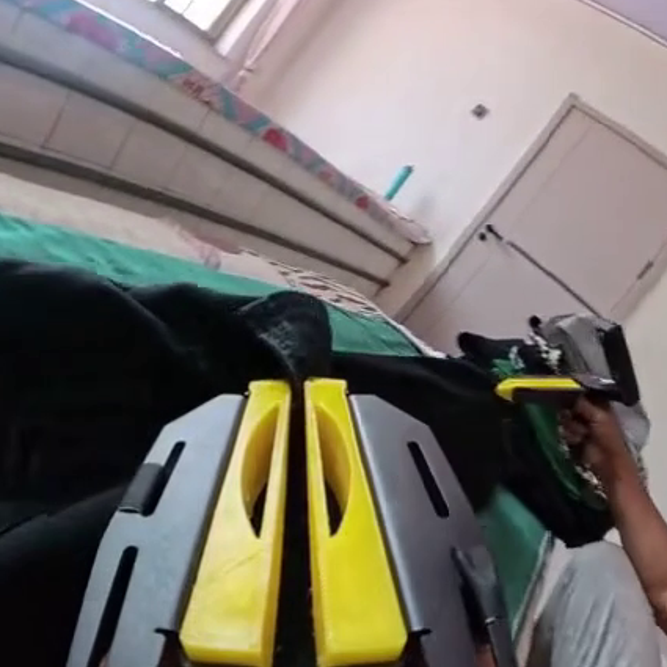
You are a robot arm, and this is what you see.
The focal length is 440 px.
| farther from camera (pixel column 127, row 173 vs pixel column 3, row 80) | Pixel column 127, row 173 |
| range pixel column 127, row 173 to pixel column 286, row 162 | 0.70m |
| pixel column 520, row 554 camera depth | 0.67m |
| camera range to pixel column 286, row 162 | 1.82m |
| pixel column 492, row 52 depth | 3.00m |
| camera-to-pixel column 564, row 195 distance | 2.76m |
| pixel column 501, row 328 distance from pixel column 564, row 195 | 1.03m |
